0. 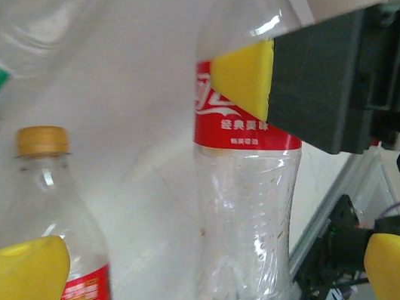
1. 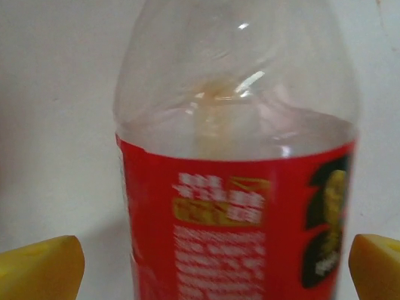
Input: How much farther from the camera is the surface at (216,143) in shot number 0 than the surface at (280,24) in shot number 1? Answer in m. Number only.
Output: 0.034
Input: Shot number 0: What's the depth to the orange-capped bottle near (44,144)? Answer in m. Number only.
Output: 0.187
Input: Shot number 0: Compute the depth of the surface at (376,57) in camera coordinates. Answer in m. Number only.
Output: 0.116
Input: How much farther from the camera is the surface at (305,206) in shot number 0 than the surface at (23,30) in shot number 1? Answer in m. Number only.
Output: 0.337
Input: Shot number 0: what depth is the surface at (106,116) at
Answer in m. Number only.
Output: 0.263
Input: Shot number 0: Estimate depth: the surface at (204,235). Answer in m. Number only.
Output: 0.179
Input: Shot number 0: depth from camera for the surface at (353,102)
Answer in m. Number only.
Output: 0.121
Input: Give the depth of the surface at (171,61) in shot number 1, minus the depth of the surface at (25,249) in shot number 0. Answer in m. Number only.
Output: 0.033
